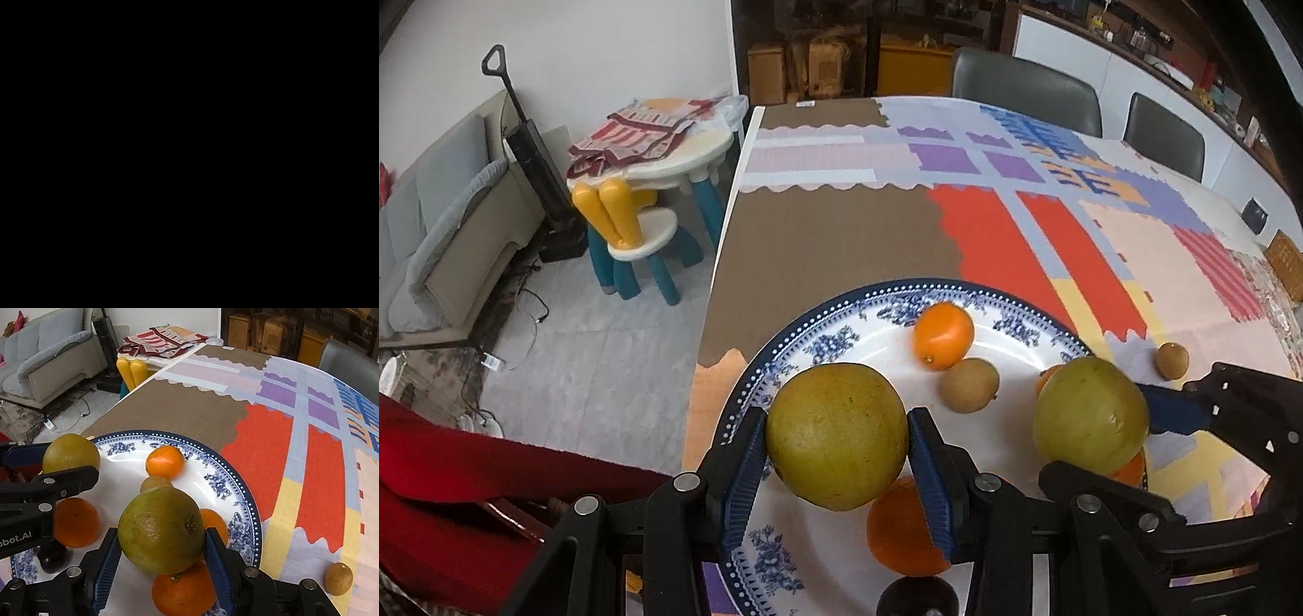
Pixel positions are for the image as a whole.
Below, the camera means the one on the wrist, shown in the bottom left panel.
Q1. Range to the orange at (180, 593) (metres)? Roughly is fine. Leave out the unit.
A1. 0.10

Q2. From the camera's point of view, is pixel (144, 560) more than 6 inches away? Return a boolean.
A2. False

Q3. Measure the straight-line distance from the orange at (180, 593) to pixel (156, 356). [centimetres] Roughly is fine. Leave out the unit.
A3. 115

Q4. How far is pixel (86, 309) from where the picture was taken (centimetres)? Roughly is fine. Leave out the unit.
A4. 134

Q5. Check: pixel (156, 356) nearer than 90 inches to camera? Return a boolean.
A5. True

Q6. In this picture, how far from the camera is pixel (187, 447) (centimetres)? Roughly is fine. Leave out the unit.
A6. 21

